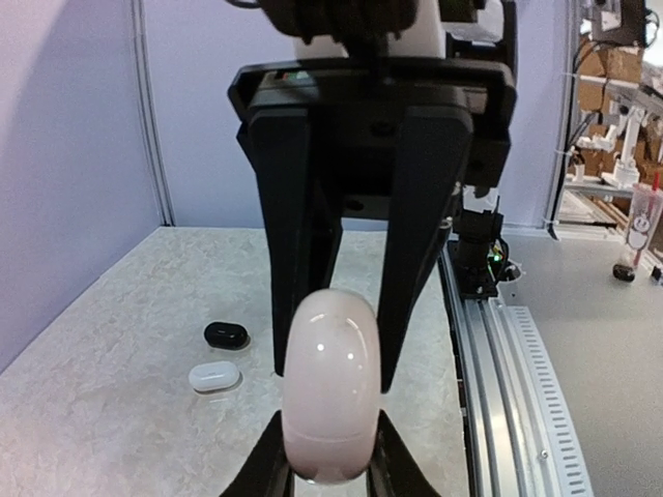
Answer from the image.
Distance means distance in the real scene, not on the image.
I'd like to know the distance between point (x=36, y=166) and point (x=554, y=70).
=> 1078 mm
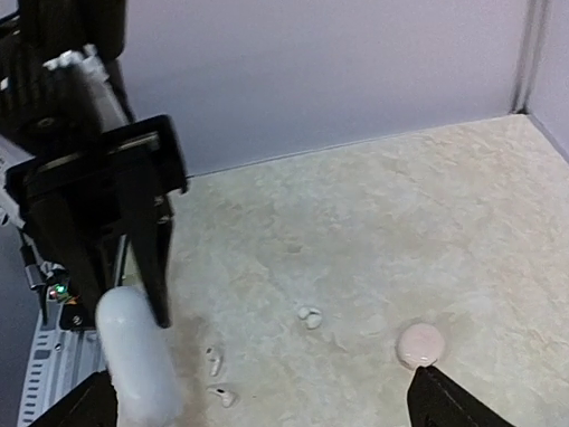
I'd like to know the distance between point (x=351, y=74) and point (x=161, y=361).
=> 529 mm
